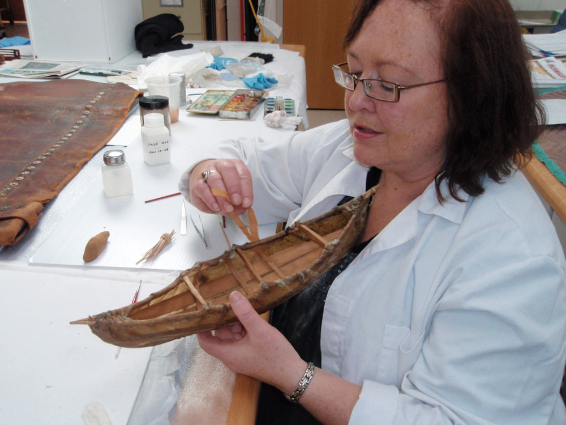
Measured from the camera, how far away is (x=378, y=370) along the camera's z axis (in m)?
1.01

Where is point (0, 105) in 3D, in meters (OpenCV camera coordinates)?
(-1.47, -0.56, 2.29)

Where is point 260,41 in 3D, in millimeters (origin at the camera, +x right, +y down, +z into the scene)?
(-226, -1730, 4449)

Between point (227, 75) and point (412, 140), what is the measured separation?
2.24 meters

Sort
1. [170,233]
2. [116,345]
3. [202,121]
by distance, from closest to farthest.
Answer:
[116,345], [170,233], [202,121]

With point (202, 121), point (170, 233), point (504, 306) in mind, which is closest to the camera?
point (504, 306)

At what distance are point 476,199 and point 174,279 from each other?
2.66 ft

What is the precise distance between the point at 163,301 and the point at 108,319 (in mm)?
147

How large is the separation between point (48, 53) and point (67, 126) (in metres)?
1.35

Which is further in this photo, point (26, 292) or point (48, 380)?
point (26, 292)

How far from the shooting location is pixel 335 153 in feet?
4.75

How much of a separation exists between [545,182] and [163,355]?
160 centimetres

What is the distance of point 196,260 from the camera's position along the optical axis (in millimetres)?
1316

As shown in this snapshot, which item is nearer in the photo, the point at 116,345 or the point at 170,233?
the point at 116,345

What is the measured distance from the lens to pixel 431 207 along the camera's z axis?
105cm

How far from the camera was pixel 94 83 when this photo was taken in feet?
8.80

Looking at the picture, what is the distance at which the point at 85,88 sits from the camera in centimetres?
259

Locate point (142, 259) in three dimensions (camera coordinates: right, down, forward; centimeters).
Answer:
(-41, 14, 130)

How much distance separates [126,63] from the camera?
3217 millimetres

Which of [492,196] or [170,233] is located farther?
[170,233]

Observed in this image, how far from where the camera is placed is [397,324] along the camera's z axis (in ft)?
3.26

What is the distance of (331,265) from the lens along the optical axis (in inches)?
44.1

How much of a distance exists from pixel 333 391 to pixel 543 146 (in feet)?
5.56
